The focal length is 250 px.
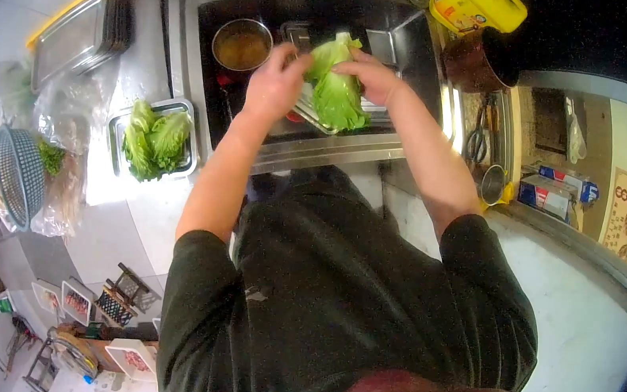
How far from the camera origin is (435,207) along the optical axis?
349 mm

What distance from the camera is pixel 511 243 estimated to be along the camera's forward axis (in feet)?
1.904

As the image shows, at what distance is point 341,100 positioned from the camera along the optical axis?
0.377 m

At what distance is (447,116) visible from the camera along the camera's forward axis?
633 millimetres

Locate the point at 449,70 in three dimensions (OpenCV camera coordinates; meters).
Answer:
(0.427, -0.389, 0.598)

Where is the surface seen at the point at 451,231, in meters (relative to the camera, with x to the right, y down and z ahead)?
(0.204, 0.048, 0.316)

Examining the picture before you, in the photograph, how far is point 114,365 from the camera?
1.011 meters

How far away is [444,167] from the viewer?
0.339 m

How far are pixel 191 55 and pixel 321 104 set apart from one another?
1.150ft

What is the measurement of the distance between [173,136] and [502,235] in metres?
0.954

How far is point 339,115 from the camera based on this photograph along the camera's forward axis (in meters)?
0.386

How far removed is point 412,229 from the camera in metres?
1.226

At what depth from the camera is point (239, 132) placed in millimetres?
349

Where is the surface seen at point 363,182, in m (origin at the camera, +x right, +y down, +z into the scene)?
(0.310, -0.087, 1.505)

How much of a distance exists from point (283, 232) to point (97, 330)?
2.059 meters
